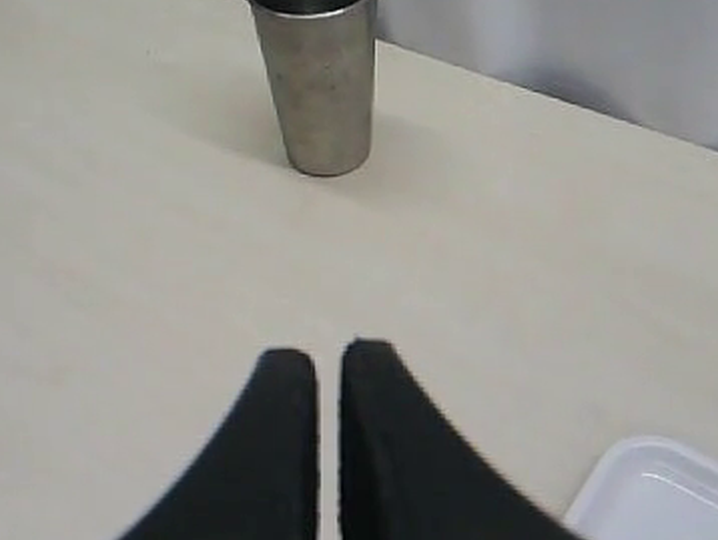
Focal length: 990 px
<question>Need depth of the steel cup @ <317, 55> from the camera. I need it in mm.</question>
<answer>Maybe 626 mm.</answer>
<question>In this photo, does the tray @ <672, 518> lie less than 900 mm from the point the shot was taken from? (Y/N)</question>
<answer>Y</answer>
<question>So how far away from us is the spot at pixel <169, 263> in this picture (mm)?</question>
<answer>Roughly 663 mm from the viewpoint.</answer>
